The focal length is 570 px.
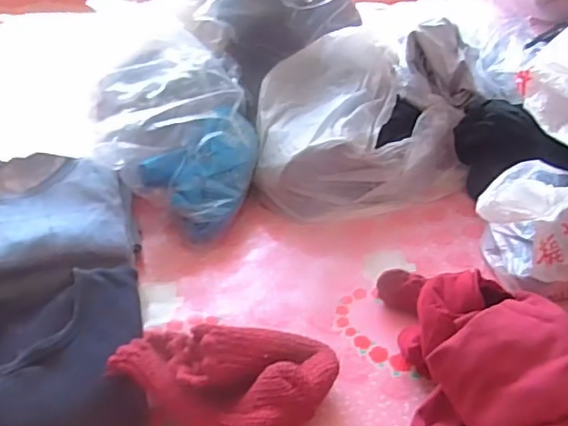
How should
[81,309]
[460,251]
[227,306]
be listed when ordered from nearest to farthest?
[81,309] → [227,306] → [460,251]

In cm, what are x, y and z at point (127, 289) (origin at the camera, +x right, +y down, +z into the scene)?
(-18.8, 9.3, 71.7)

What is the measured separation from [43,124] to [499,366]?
3.168ft

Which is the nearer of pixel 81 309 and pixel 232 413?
pixel 232 413

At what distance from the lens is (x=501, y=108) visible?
911 mm

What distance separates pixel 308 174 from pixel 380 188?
15.0 centimetres

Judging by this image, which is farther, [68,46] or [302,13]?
[68,46]

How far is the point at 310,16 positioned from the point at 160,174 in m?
0.426

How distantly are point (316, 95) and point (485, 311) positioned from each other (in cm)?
54.1

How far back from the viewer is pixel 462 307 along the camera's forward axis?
2.100 ft

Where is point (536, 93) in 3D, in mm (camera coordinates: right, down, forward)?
(385, -182, 846)

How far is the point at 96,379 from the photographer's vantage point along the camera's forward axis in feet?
2.146

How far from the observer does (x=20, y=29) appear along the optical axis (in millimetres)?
1492

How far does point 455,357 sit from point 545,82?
44.8 centimetres

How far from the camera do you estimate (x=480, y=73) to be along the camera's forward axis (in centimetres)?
99.8

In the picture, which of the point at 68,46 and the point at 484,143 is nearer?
the point at 484,143

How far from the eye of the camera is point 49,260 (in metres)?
0.740

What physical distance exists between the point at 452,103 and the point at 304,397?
0.646m

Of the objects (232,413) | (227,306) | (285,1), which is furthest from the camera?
(285,1)

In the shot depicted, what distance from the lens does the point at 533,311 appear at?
2.095ft

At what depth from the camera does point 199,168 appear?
90.3 centimetres

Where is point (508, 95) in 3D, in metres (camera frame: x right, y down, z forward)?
(0.405, -0.213, 1.005)

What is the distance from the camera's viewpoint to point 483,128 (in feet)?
3.146
